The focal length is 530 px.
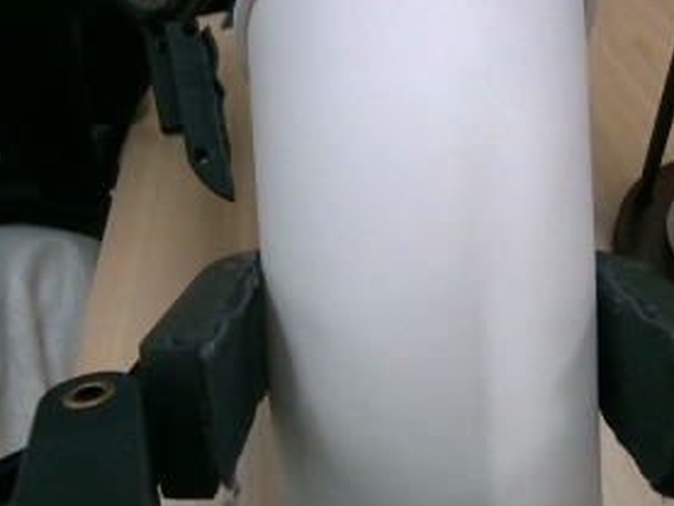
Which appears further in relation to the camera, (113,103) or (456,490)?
(113,103)

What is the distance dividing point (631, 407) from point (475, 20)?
0.061 m

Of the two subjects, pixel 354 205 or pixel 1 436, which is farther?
pixel 1 436

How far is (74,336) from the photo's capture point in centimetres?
27.2

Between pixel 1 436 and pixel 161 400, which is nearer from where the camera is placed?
pixel 161 400

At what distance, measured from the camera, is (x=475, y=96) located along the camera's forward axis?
0.073 m

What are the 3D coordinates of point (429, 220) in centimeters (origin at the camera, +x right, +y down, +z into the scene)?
(1.3, -0.5, 7.3)

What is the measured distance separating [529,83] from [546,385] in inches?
1.74

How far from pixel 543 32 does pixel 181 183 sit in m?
0.281

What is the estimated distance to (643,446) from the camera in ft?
0.239

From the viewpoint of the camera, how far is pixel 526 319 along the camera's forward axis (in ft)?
0.245

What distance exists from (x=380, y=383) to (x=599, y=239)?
0.681 ft

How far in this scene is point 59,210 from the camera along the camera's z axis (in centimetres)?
34.1

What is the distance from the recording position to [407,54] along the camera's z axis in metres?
0.073

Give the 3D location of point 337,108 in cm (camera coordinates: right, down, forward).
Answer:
(0.0, -2.1, 7.6)

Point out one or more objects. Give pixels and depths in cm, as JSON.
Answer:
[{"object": "white paper cup", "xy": [424, 249], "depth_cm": 7.4}]

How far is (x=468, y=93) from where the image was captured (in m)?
0.073

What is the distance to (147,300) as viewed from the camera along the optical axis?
273mm
